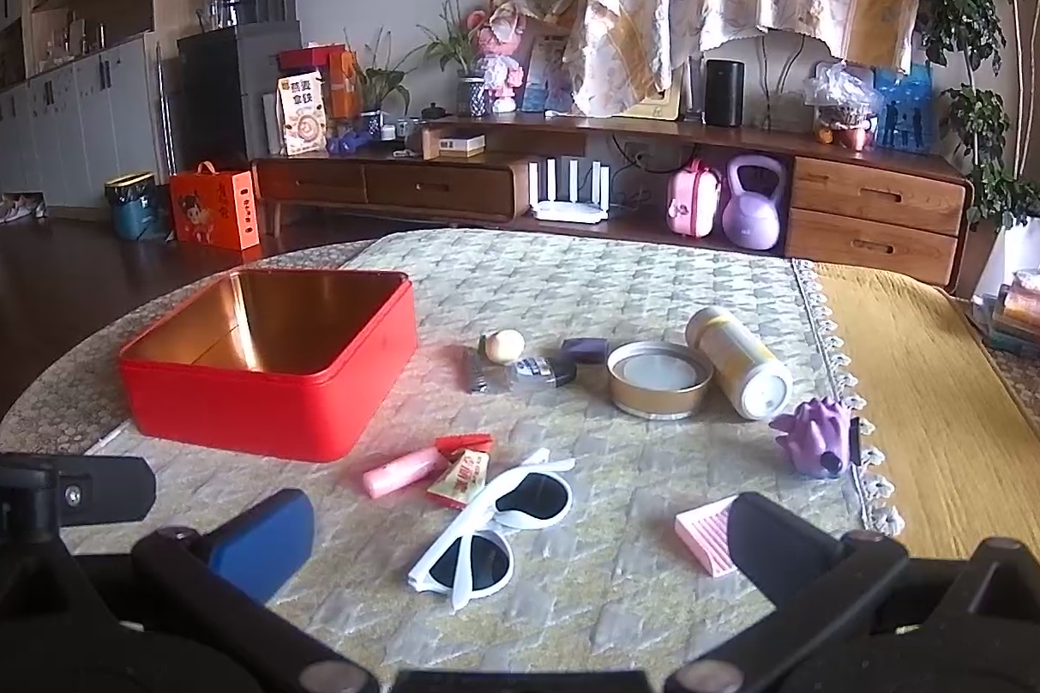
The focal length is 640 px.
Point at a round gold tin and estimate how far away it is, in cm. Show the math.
Pixel: (658, 379)
Edges: (608, 380), (710, 380)
Size in the image = 710 - 608 = 102 px
Real size ≈ 7.4 cm
Depth = focal length · real size / size in the image = 640 · 7.4 / 102 = 46.4 cm
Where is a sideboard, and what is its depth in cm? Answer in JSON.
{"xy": [623, 190], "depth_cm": 211.8}
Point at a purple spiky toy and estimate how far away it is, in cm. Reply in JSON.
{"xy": [816, 435], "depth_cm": 34.6}
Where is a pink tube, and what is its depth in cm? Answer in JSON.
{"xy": [405, 473], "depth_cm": 36.8}
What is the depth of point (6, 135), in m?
3.306
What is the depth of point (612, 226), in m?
1.976
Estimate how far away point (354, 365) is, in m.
0.410
